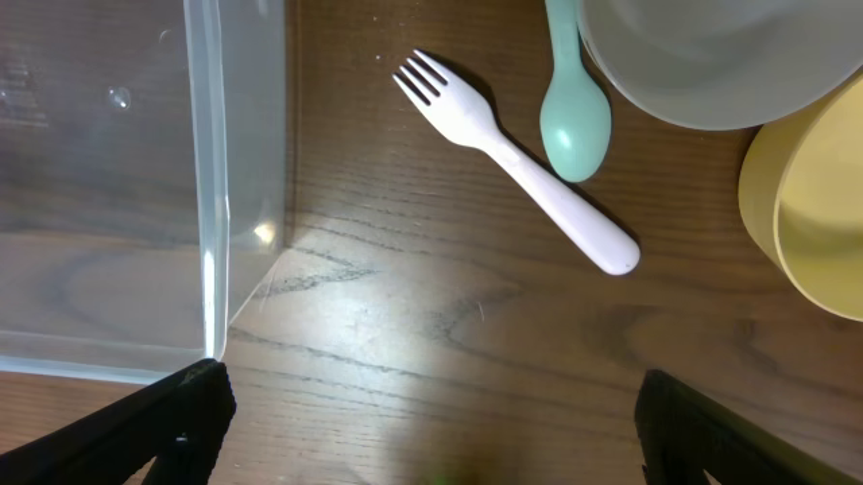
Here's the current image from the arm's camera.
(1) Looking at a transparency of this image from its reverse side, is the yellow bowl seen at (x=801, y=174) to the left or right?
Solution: left
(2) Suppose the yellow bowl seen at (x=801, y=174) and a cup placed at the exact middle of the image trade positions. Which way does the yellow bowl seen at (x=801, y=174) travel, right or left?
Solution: left
